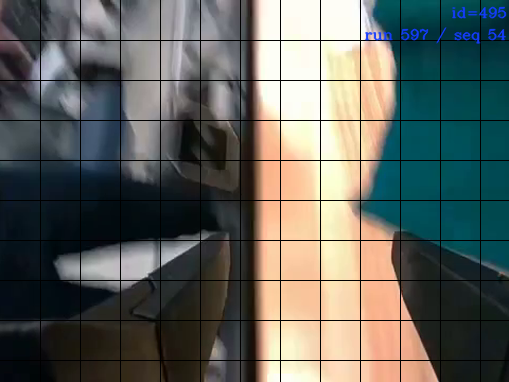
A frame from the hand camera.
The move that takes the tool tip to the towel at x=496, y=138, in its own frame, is 7.2 centimeters right, 2.8 centimeters up and 3.6 centimeters forward.
